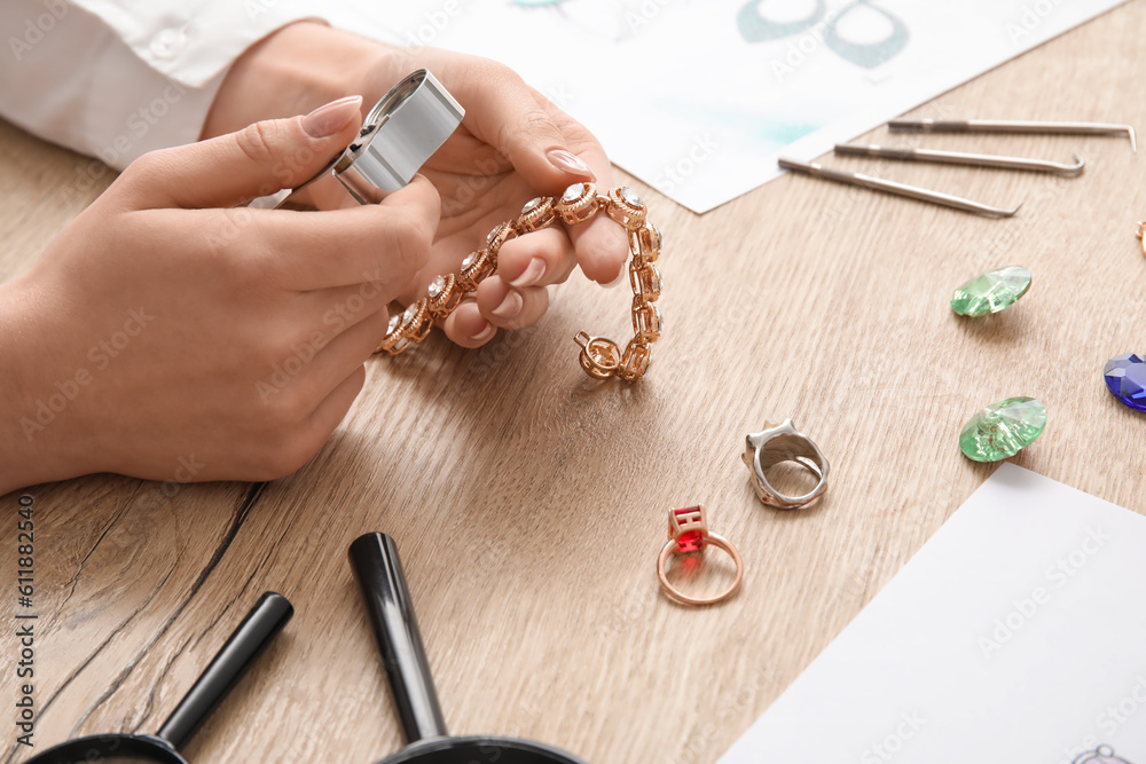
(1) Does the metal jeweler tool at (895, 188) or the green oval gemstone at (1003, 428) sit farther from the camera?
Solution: That's the metal jeweler tool.
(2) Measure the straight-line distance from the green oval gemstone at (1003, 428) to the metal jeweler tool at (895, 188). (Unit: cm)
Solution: Close to 10.7 cm.
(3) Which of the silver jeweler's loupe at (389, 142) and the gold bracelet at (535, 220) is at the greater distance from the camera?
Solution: Probably the gold bracelet.
